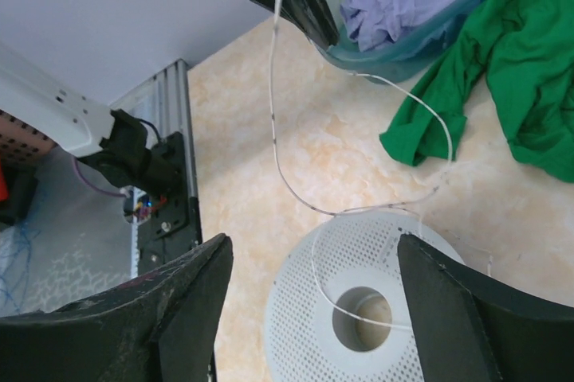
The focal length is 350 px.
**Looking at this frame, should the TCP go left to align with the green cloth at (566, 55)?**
nope

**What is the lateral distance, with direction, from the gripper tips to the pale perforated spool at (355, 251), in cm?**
right by 3.1 cm

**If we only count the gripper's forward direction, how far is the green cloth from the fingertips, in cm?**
24.0 cm

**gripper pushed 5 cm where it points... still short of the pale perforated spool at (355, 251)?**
yep

